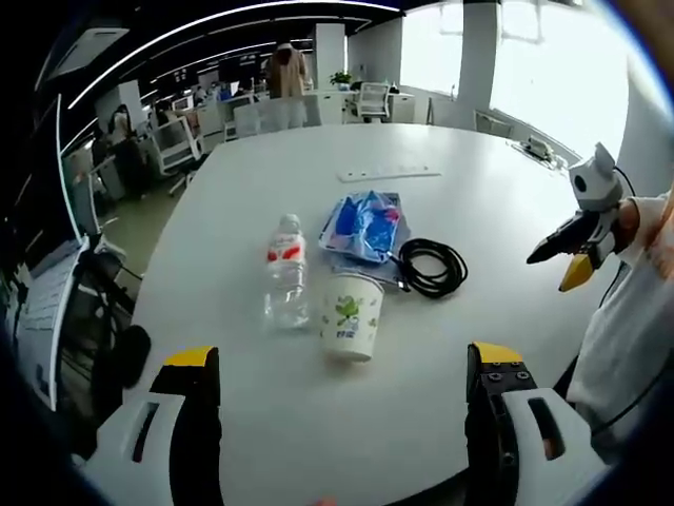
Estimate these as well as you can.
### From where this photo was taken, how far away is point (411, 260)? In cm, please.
Around 33.3 cm.

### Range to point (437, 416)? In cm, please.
Around 17.3 cm.

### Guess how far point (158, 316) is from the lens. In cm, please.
Around 24.6 cm.

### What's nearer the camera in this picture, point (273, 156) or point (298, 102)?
Point (273, 156).

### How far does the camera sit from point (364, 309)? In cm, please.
Around 21.5 cm.

